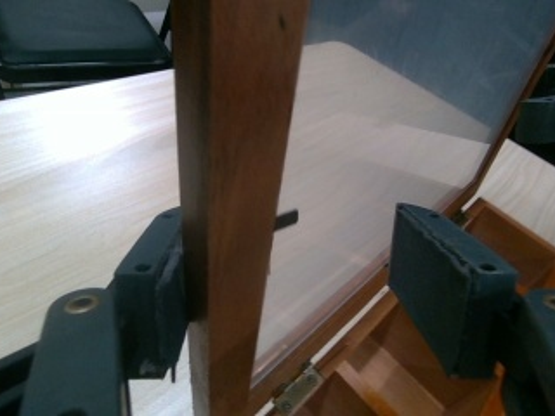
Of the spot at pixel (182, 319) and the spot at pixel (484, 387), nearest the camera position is the spot at pixel (182, 319).
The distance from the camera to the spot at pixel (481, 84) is 20.0 cm.
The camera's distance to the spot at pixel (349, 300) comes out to 18.4 cm.
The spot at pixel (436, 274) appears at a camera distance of 8.2 cm.
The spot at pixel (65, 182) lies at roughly 26.4 cm from the camera.
